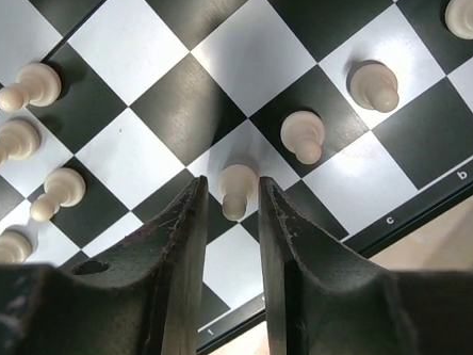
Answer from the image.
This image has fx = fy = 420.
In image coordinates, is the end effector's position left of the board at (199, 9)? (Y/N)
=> N
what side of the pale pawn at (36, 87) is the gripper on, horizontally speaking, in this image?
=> right
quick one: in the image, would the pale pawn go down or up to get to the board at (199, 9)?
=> up
